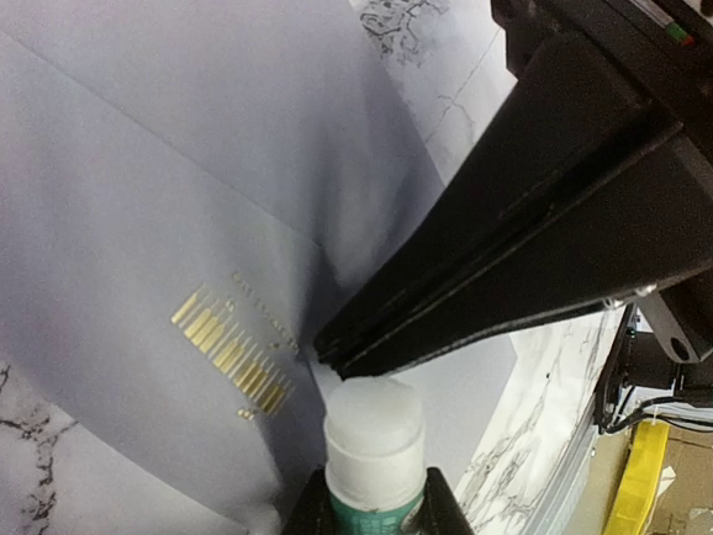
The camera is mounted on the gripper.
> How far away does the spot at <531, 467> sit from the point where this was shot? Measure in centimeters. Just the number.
20.4
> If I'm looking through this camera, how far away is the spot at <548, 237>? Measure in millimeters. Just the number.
60
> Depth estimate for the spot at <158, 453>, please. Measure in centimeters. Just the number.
6.8
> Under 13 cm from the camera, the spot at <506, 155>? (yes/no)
Yes
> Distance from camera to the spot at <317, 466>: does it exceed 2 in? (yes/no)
Yes
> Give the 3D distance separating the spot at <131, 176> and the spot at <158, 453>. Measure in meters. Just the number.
0.051
